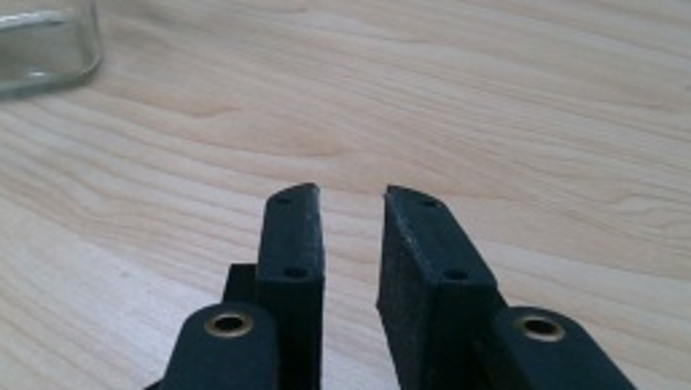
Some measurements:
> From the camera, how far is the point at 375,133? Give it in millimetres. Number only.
226
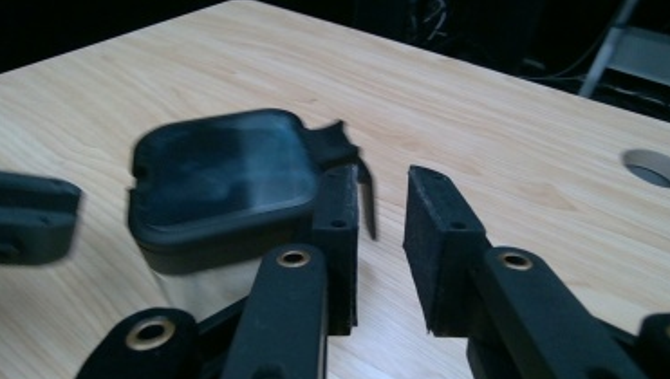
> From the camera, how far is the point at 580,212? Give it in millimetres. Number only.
258
